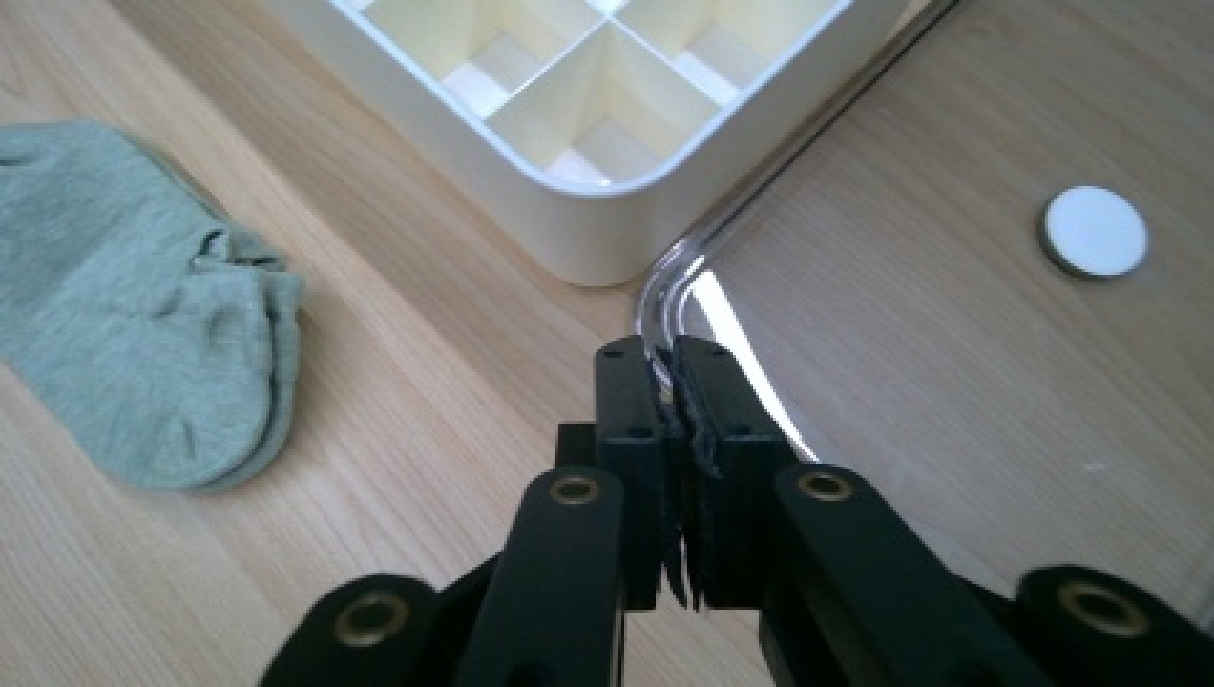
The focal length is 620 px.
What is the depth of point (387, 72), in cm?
16.9
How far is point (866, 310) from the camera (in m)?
0.216
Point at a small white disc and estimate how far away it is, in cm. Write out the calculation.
Position in the image: (1098, 233)
Opposite edges: (1037, 233), (1146, 233)
Apparent size = 1146 - 1037 = 109 px
Real size ≈ 3.8 cm
Depth = focal length · real size / apparent size = 620 · 3.8 / 109 = 21.6 cm
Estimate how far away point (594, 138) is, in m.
0.233
